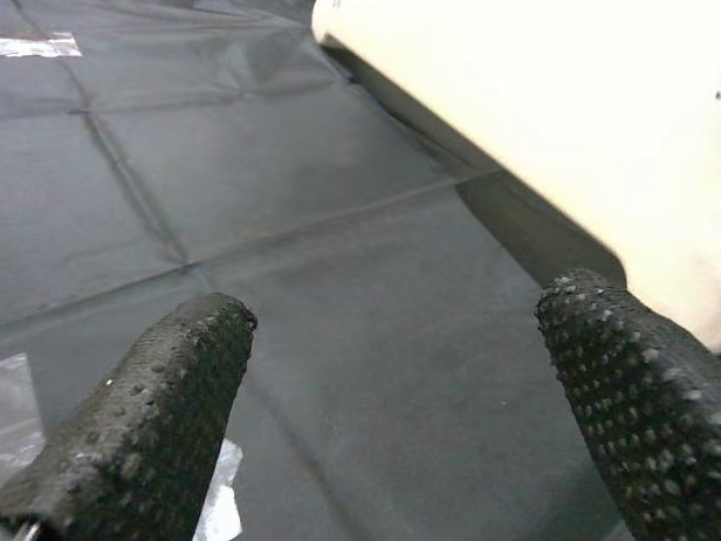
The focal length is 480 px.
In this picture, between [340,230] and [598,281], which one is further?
[340,230]

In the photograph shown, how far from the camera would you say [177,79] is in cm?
39.8

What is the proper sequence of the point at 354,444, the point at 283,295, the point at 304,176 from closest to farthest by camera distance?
the point at 354,444 < the point at 283,295 < the point at 304,176

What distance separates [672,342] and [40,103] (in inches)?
15.93

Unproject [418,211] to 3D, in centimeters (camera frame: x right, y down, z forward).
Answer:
(3.7, -3.8, 30.4)

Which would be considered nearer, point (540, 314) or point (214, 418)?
point (214, 418)

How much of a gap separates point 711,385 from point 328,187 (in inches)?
10.45

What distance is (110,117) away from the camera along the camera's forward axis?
336 mm

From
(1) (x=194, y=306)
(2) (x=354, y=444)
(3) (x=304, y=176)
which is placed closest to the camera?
(1) (x=194, y=306)

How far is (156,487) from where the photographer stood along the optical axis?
0.200ft

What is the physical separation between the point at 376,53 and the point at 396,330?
1.187 feet

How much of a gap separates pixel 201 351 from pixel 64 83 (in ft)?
1.265

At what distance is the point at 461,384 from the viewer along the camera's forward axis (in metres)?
0.211

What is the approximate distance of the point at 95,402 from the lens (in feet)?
0.203

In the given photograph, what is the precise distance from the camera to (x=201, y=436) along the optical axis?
7.2 centimetres

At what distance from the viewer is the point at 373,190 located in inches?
12.38

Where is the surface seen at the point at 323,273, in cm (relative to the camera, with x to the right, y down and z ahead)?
(-1.9, 0.2, 25.0)

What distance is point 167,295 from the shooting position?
225 mm

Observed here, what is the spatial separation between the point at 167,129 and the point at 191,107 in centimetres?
4.0

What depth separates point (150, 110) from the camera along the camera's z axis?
35.1cm

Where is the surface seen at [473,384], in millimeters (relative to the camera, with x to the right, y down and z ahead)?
(50, 51, 212)

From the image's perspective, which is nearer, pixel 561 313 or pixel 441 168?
pixel 561 313

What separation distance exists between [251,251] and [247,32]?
354mm
